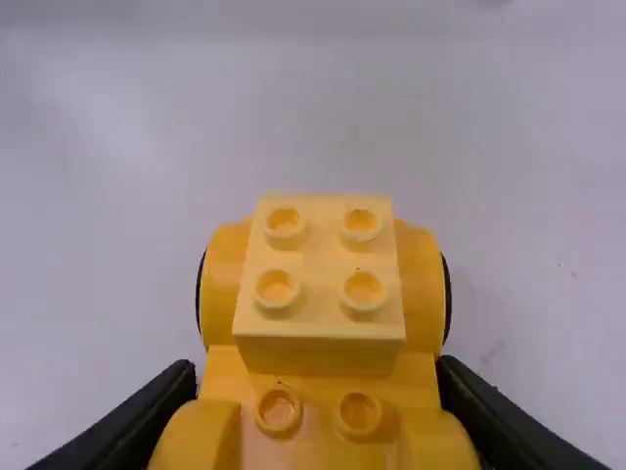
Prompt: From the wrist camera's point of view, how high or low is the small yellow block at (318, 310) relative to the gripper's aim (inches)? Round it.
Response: up: 1 in

